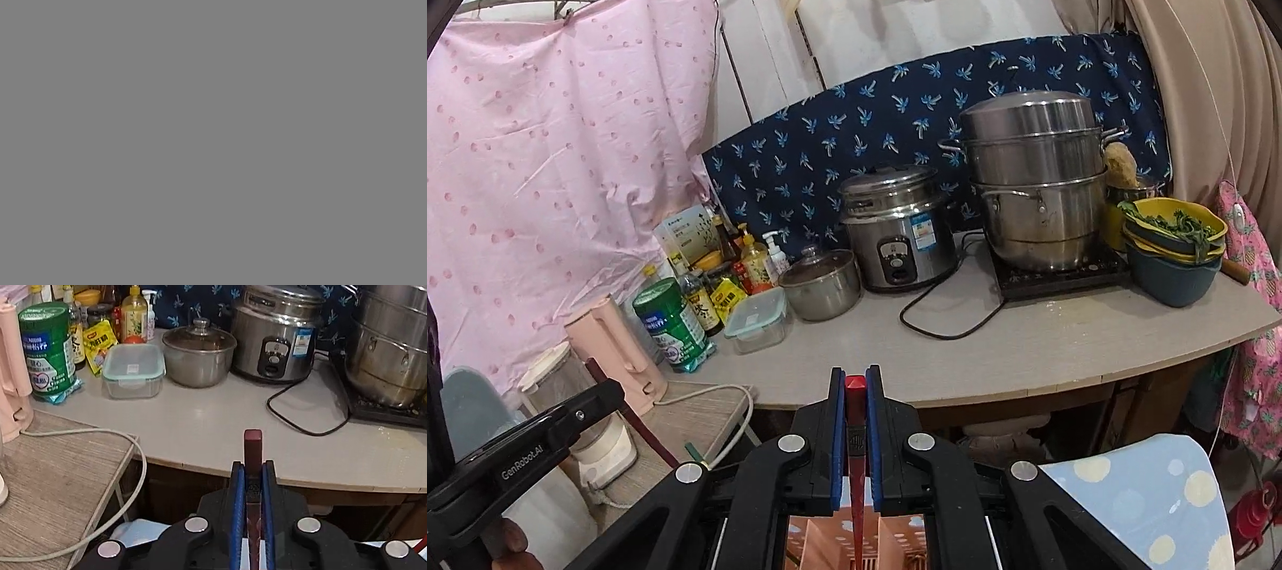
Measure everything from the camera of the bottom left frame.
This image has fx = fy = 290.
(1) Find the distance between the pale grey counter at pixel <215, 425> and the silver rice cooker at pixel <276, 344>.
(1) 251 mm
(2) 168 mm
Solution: 1
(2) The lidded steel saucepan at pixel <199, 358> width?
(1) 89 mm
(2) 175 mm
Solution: 2
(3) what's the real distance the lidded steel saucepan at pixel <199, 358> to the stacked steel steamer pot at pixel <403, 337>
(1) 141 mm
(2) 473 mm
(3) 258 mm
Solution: 2
